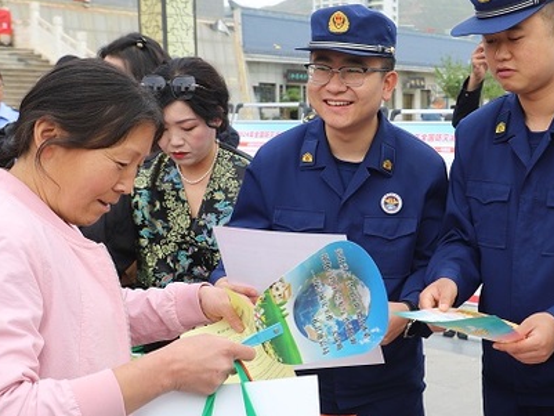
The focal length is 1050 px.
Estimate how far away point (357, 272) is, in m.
1.54
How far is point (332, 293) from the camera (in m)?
1.55
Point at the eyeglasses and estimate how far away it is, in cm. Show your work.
Location: (343, 73)
Edge pixels: (307, 72), (390, 71)
Apparent size = √((390 - 307)² + (72 - 71)²) = 83 px
Physical size ≈ 16.0 cm
Depth = focal length × physical size / apparent size = 1050 × 16.0 / 83 = 202.4 cm
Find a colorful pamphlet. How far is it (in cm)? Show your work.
Location: (314, 313)
Edge pixels: (187, 333), (383, 282)
Apparent size = √((383 - 187)² + (333 - 282)²) = 203 px
Physical size ≈ 29.8 cm
Depth = focal length × physical size / apparent size = 1050 × 29.8 / 203 = 154.1 cm
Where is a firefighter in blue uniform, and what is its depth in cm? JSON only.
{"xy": [542, 224], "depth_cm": 195.1}
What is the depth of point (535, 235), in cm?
195.3
